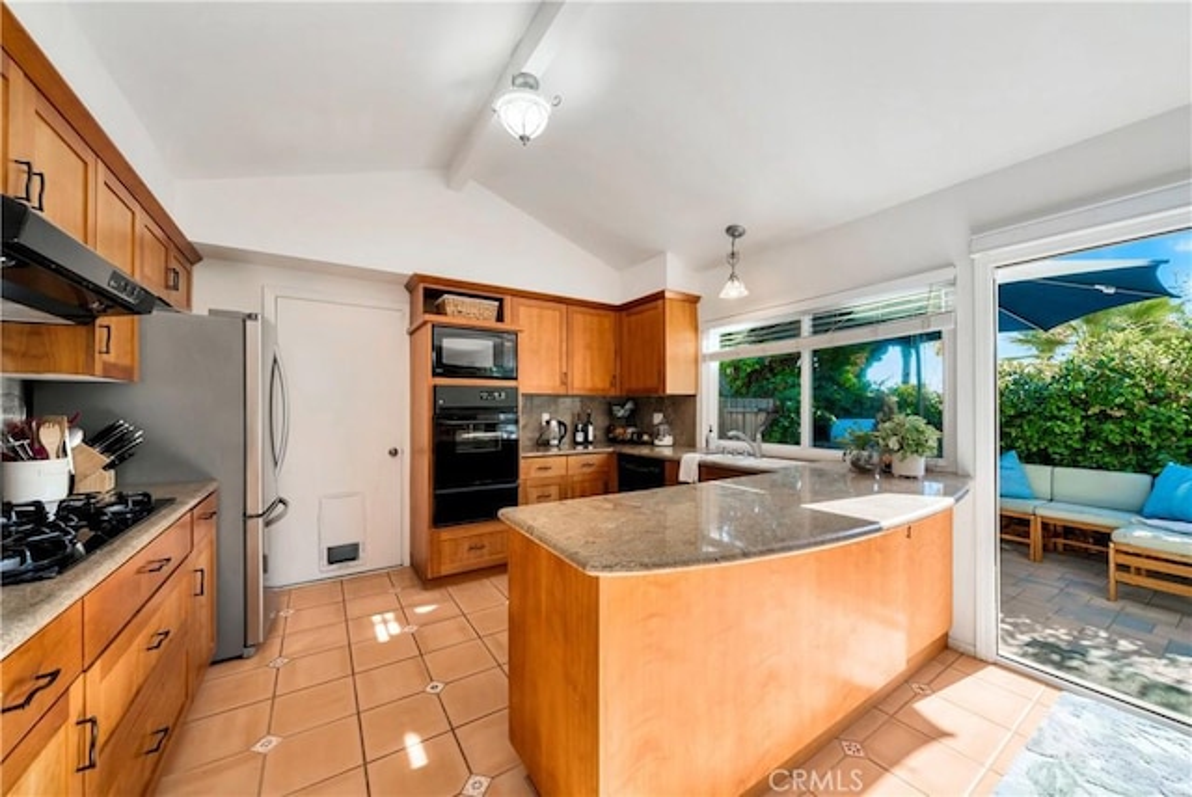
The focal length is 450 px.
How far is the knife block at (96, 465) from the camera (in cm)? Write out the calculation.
Edge pixels: (83, 443), (83, 493)
Real span ≈ 19.5 cm
Span in the image = 493 - 443 = 50 px
Distance = focal length · real span / span in the image = 450 · 19.5 / 50 = 175.5 cm
